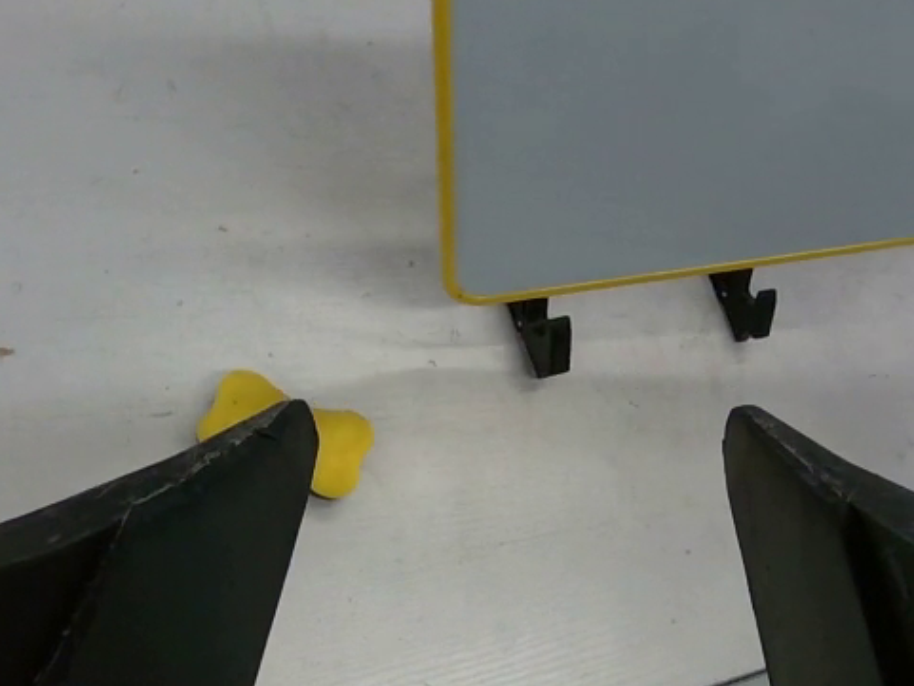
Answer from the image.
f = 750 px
- the yellow bone-shaped sponge eraser at (246, 394) distance along gripper axis: 107 millimetres
- the yellow strip at (445, 118) depth along approach from the jaw tips: 142 millimetres
- the yellow strip at (445, 118) sideways correction: 30 millimetres left
- sideways move to the yellow bone-shaped sponge eraser at (246, 394): 127 millimetres left
